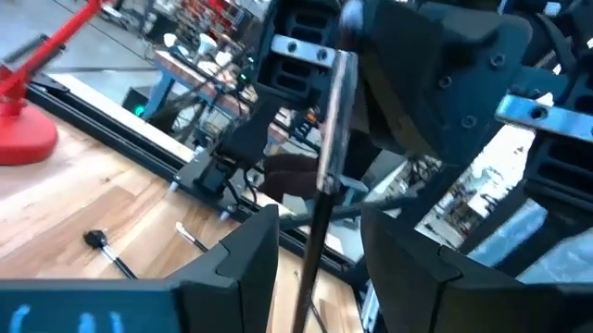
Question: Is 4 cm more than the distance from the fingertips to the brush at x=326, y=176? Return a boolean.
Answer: true

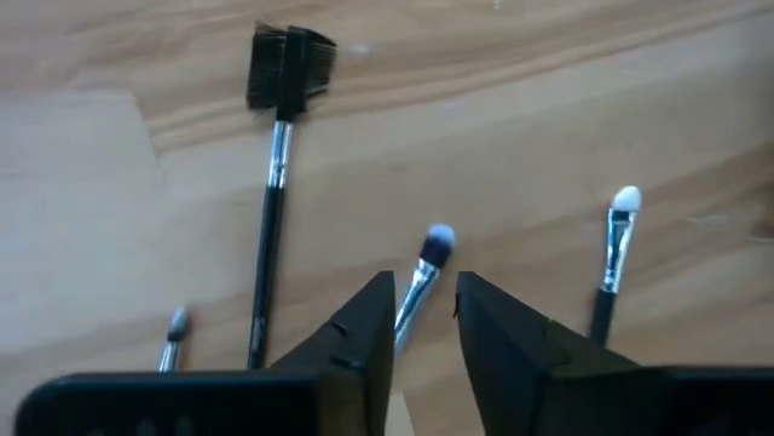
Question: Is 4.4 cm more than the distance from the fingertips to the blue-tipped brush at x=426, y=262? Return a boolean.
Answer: true

